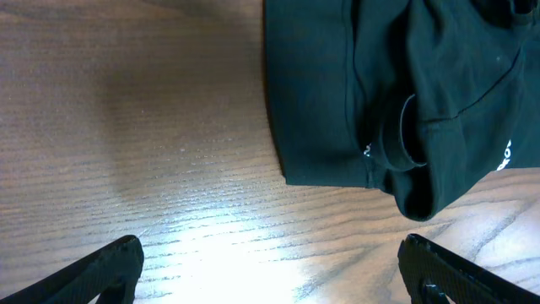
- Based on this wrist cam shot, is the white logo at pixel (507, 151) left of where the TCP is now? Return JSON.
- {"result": false}
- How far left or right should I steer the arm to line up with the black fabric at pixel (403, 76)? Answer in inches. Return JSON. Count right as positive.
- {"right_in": 3.9}
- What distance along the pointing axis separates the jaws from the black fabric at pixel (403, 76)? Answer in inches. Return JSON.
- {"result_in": 5.4}
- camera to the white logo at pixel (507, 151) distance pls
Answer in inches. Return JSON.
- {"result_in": 9.1}
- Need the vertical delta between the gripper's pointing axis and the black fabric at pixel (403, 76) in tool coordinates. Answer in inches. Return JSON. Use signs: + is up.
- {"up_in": 1.3}
